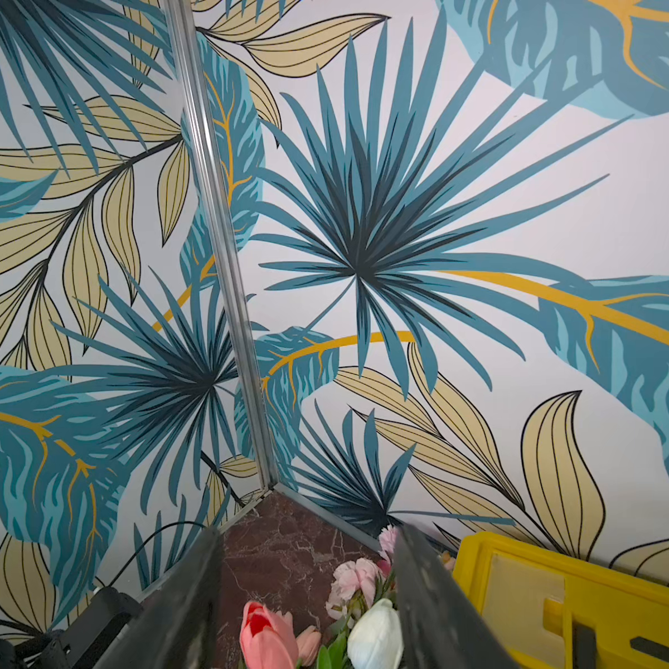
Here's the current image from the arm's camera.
Prompt: To grab the pink tulip near (268,644) from the side while staying clear of the white tulip near (376,642), approach from its left or right side, camera's view?
Response: left

Prompt: Leave the rightmost of the two items and take the other. Which one gets taken, the pink tulip near (268,644) or the white tulip near (376,642)?
Response: the pink tulip

